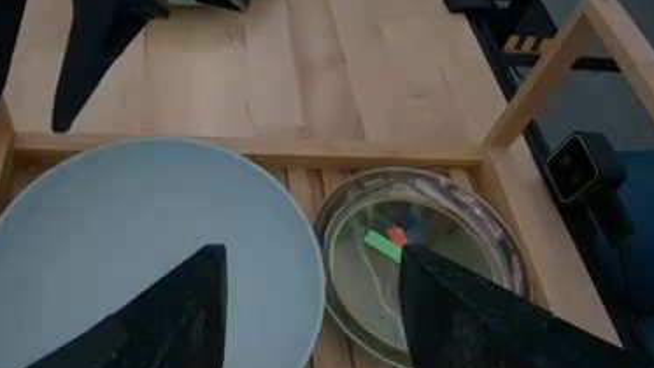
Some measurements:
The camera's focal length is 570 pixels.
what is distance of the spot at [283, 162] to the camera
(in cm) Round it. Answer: ~44 centimetres.
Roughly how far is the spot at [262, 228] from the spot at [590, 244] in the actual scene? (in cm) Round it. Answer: ~27 centimetres.
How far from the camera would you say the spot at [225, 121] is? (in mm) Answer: ~460 millimetres.
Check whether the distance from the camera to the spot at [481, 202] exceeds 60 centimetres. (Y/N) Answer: N.
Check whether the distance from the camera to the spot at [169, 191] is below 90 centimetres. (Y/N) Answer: Y.
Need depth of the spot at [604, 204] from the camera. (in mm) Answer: ~466 millimetres.
